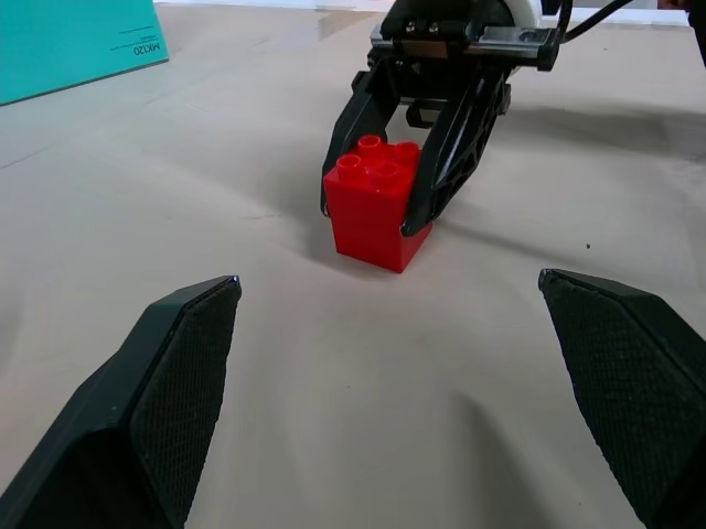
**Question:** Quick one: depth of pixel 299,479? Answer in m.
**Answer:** 0.110

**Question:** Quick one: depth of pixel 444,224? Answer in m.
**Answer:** 0.197

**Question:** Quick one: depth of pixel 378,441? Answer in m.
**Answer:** 0.118

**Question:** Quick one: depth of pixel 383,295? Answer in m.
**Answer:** 0.163

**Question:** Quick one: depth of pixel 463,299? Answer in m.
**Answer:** 0.160

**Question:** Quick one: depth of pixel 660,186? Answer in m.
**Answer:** 0.217

